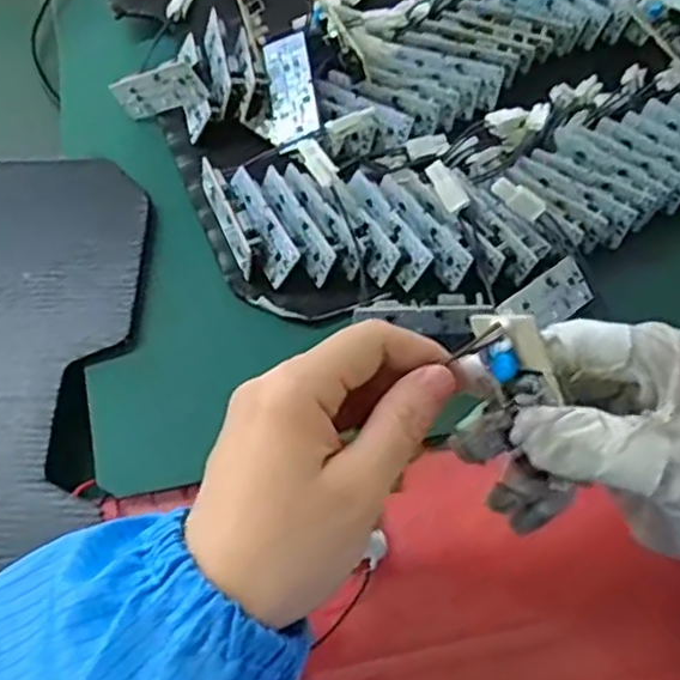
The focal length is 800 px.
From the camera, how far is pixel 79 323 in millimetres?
383

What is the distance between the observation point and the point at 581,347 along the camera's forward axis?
0.280 meters

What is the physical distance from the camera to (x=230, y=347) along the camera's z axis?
0.379 metres

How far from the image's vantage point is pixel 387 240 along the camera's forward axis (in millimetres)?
385

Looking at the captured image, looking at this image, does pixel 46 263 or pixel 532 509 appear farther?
pixel 46 263

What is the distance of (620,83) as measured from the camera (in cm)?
44.8

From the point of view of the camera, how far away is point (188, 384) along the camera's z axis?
0.369 metres

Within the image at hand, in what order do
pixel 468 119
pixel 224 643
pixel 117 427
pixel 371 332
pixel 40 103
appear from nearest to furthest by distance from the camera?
1. pixel 224 643
2. pixel 371 332
3. pixel 117 427
4. pixel 468 119
5. pixel 40 103

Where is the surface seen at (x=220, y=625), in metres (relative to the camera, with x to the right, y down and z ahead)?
(-0.034, 0.081, 0.230)

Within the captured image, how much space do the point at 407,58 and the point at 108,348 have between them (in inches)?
9.09

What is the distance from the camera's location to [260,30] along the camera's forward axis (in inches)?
17.29

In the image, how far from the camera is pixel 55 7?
513mm

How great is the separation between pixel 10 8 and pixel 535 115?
353 millimetres

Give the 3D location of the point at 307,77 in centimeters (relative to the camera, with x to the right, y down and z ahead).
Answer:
(-1.7, -13.9, 41.6)

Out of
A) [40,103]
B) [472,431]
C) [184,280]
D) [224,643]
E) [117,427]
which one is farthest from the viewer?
[40,103]

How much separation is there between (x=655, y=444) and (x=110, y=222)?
28.1 centimetres

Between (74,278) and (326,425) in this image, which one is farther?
(74,278)

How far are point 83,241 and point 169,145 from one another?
78 mm

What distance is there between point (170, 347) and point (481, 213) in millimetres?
163

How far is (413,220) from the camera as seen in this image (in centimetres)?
39.6

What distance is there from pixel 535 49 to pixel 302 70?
0.137 metres

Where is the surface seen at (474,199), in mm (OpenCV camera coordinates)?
(65, -68, 387)

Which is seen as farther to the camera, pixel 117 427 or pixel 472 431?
pixel 117 427
